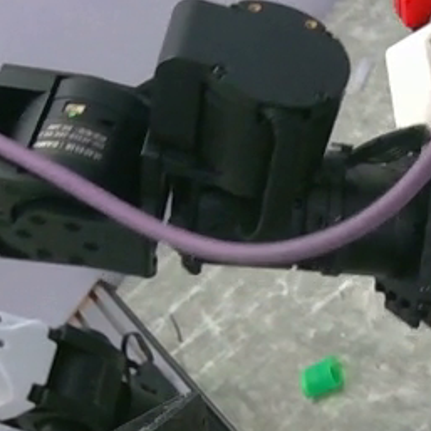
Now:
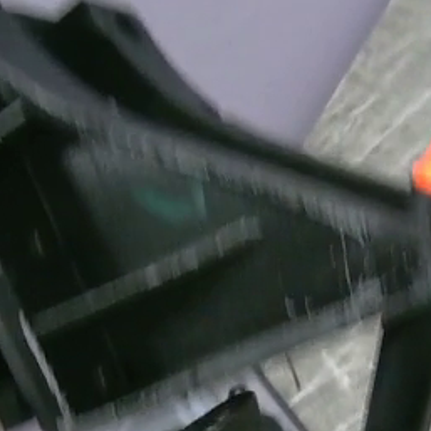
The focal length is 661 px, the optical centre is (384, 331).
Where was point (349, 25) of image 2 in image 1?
hidden
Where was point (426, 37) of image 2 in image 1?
hidden
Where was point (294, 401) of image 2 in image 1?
[175, 352]
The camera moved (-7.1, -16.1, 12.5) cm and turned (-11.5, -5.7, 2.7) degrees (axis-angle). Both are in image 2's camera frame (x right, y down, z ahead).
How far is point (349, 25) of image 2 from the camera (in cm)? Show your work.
Match in image 1: hidden, so can't triangulate
Estimated depth ≈ 61.2 cm
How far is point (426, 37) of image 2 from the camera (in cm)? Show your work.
Match in image 1: hidden, so can't triangulate
Estimated depth ≈ 54.7 cm
